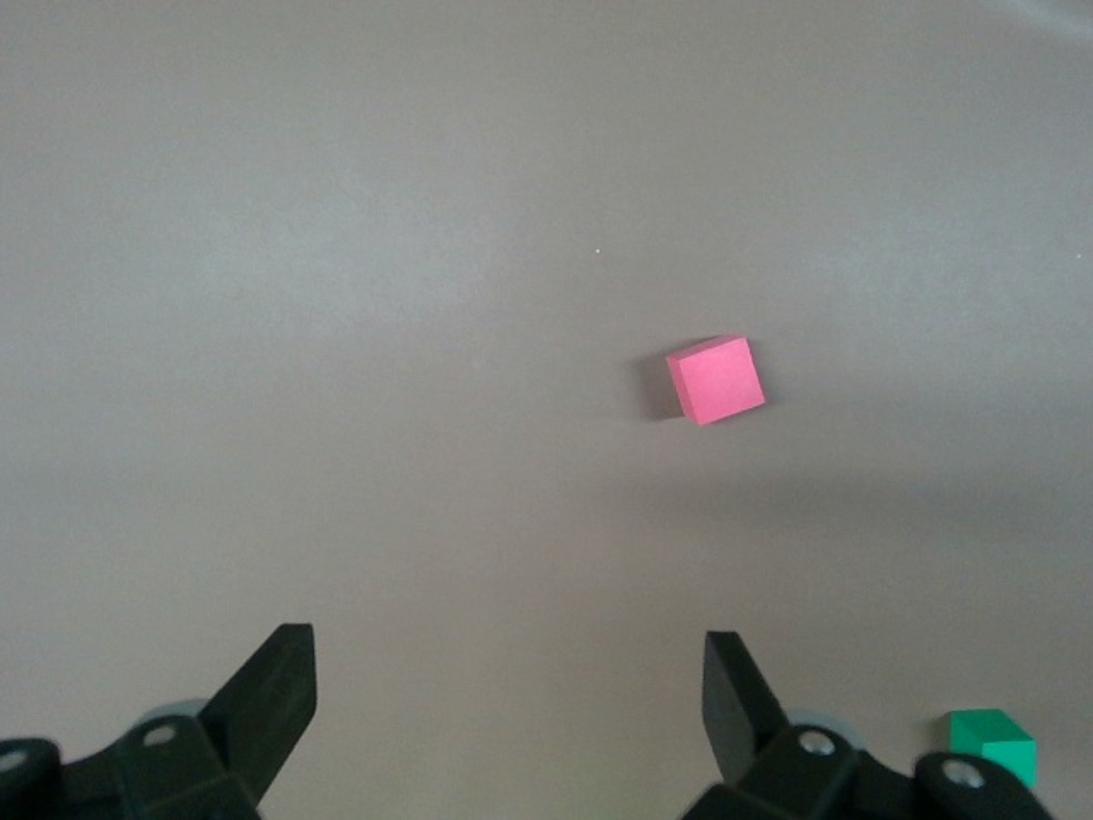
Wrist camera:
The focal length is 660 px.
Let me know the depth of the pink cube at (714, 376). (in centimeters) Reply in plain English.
The pink cube at (714, 376) sits 55.2 cm from the camera.

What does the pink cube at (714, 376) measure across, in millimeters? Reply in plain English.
In reality, the pink cube at (714, 376) is 66 mm wide.

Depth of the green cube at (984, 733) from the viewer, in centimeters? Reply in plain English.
The z-distance from the camera to the green cube at (984, 733) is 63.0 cm.

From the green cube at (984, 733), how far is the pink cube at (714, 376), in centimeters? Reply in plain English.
Going straight from the green cube at (984, 733) to the pink cube at (714, 376) covers 44.6 cm.

